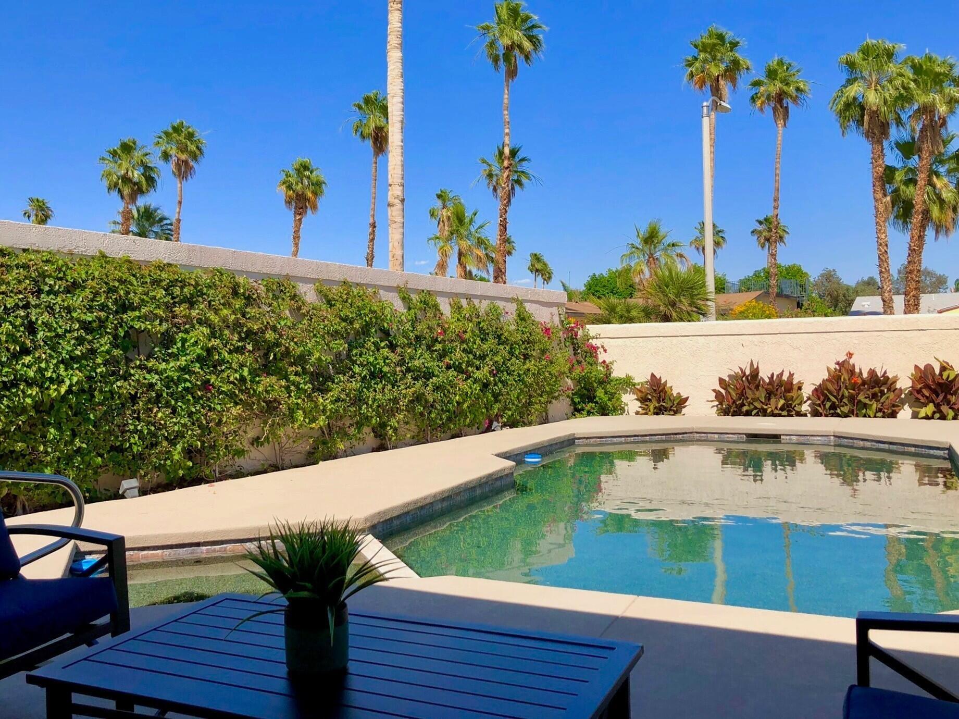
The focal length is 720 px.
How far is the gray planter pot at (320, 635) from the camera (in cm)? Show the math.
Opposite edges: (316, 605), (316, 676)
True size ≈ 18.8 cm
Size in the image = 676 - 605 = 71 px
Depth = focal length * true size / size in the image = 720 * 18.8 / 71 = 190.6 cm
